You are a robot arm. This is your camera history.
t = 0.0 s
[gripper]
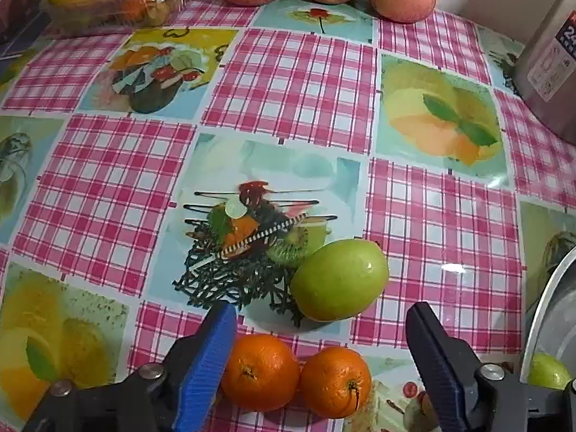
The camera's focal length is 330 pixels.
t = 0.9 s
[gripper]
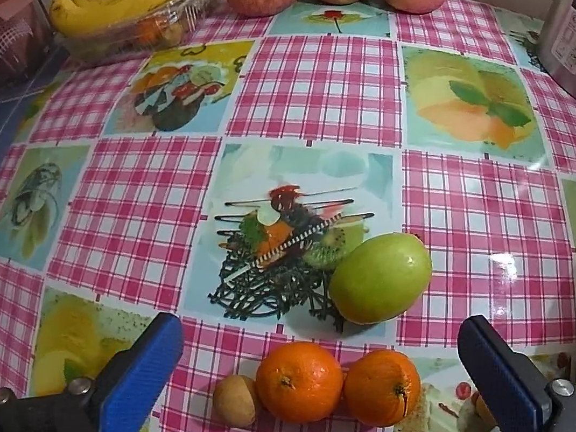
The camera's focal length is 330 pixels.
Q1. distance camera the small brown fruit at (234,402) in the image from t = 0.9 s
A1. 5.3 inches

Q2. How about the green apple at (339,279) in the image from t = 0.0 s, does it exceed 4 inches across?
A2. no

